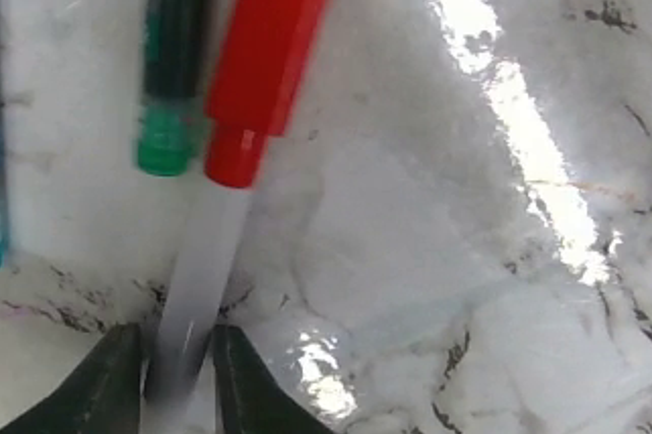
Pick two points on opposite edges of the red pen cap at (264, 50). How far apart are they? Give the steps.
Physical span: about 1.2 cm
Edges: (227, 40), (305, 62)
Apparent span = sqrt((305 - 227)^2 + (62 - 40)^2) = 81 px
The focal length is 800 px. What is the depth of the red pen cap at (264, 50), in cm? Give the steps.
Depth = focal length * physical span / apparent span = 800 * 1.2 / 81 = 11.9 cm
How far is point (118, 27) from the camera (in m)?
0.126
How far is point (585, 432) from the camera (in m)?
0.154
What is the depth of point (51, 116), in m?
0.134
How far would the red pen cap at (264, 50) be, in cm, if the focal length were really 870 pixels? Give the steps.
Depth = focal length * physical span / apparent span = 870 * 1.2 / 81 = 12.9 cm
